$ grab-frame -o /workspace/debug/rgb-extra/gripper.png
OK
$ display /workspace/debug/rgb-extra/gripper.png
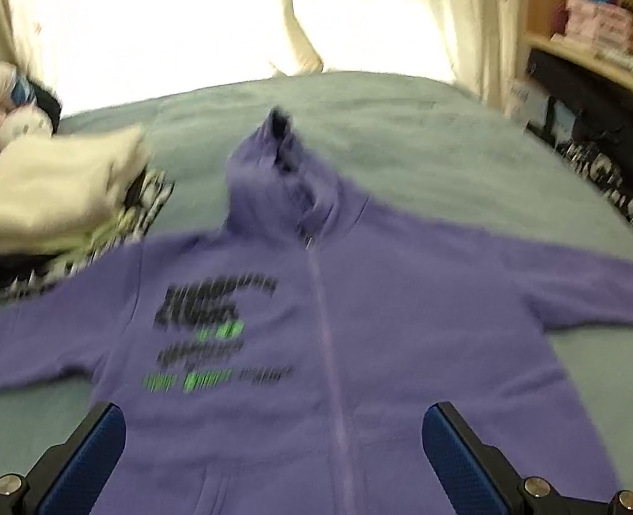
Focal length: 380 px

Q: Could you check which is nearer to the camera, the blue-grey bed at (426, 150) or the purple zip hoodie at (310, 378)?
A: the purple zip hoodie
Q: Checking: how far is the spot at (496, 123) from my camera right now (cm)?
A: around 89.9 centimeters
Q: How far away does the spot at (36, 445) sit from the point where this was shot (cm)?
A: around 26.9 centimeters
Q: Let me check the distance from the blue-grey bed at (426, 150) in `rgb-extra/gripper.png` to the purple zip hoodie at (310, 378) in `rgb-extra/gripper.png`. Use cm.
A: around 58.0 centimeters
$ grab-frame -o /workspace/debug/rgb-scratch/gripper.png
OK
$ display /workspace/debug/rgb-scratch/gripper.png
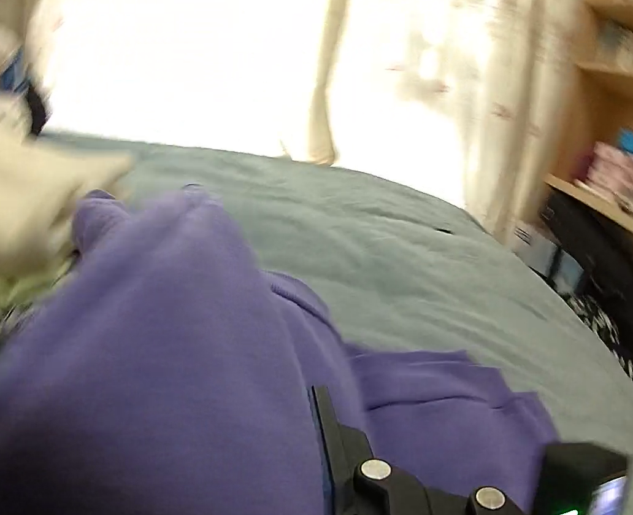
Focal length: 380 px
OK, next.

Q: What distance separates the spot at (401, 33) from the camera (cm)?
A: around 109.9 centimeters
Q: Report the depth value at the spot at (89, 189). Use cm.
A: around 34.4 centimeters
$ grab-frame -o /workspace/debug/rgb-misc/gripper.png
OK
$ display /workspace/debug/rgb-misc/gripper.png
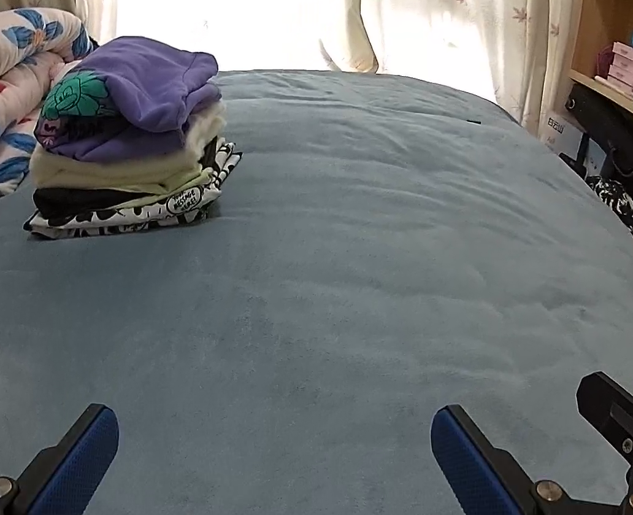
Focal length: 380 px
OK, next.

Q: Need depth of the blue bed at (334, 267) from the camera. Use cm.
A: around 40.4 centimeters
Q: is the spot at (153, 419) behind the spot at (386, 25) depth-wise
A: no
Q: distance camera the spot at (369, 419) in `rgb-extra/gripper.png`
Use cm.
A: around 30.7 centimeters
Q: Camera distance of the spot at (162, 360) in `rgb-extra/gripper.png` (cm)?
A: around 35.3 centimeters
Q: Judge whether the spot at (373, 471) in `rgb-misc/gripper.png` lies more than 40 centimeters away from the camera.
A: no
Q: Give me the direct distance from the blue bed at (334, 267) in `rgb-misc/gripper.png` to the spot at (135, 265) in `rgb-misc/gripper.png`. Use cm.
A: around 21.5 centimeters
